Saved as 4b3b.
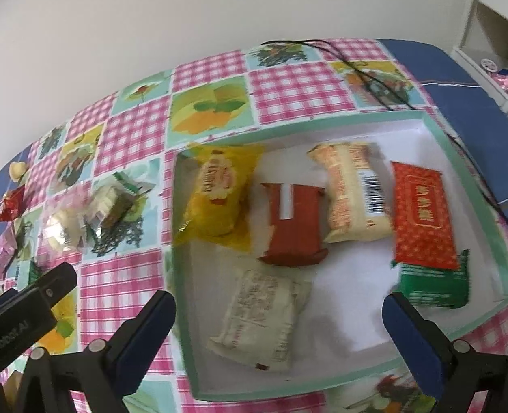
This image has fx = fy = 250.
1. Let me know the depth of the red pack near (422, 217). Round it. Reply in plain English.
The camera sees the red pack near (422, 217) at a depth of 18 cm.
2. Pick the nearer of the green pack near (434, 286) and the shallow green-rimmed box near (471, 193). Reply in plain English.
The nearer to the camera, of the green pack near (434, 286) and the shallow green-rimmed box near (471, 193), is the green pack.
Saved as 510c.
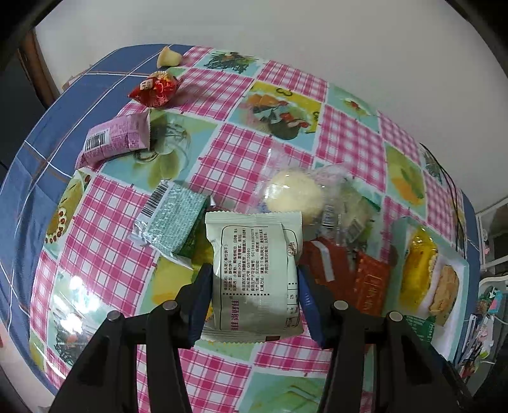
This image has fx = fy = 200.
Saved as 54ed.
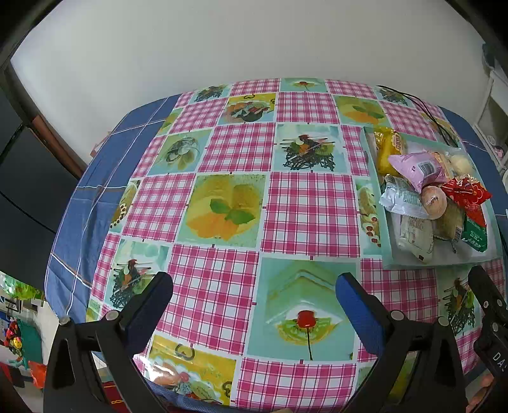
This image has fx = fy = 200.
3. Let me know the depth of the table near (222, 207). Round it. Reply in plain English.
The depth of the table near (222, 207) is 27 cm.
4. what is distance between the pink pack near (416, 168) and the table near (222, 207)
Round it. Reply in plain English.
The pink pack near (416, 168) and the table near (222, 207) sit about 27 cm from each other.
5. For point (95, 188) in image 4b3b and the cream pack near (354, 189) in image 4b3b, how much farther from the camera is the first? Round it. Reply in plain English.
How much farther point (95, 188) in image 4b3b is than the cream pack near (354, 189) in image 4b3b from the camera: 11 cm.
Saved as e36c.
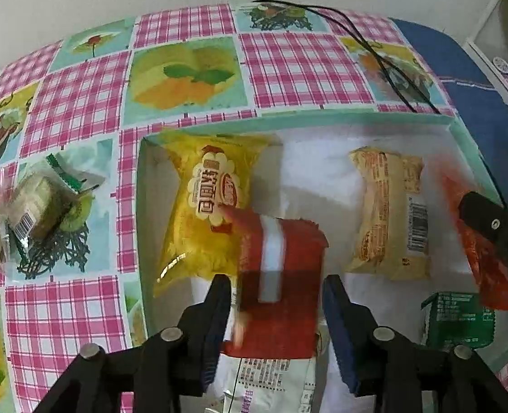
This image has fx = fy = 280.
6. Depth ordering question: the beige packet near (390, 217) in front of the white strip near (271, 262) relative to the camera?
Nope.
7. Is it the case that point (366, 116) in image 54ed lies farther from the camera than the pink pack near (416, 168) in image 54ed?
Yep.
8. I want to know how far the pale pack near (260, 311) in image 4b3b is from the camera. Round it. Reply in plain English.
The distance between the camera and the pale pack near (260, 311) in image 4b3b comes out to 17 cm.
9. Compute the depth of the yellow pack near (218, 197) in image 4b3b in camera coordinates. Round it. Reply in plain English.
The camera is separated from the yellow pack near (218, 197) in image 4b3b by 20 cm.
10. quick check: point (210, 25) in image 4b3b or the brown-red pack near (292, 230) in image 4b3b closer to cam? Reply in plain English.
Of point (210, 25) in image 4b3b and the brown-red pack near (292, 230) in image 4b3b, the shallower in depth is the brown-red pack near (292, 230) in image 4b3b.
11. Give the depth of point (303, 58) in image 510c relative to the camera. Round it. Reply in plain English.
In camera coordinates, point (303, 58) in image 510c has a depth of 28 cm.
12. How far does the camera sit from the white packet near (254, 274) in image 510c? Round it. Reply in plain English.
As far as I can tell, the white packet near (254, 274) in image 510c is 10 cm from the camera.
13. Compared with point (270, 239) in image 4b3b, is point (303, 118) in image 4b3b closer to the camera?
Nope.
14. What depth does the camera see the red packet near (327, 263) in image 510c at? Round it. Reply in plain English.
Measured from the camera, the red packet near (327, 263) in image 510c is 17 cm away.
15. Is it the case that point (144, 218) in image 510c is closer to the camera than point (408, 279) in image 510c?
Yep.
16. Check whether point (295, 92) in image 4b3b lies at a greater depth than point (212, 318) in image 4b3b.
Yep.
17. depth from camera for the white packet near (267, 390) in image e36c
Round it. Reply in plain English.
The distance from the camera to the white packet near (267, 390) in image e36c is 13 cm.
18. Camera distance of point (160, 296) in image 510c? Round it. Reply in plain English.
The photo places point (160, 296) in image 510c at a depth of 16 cm.
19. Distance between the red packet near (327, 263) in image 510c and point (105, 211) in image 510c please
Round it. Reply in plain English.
A string stretched from the red packet near (327, 263) in image 510c to point (105, 211) in image 510c would measure 24 cm.
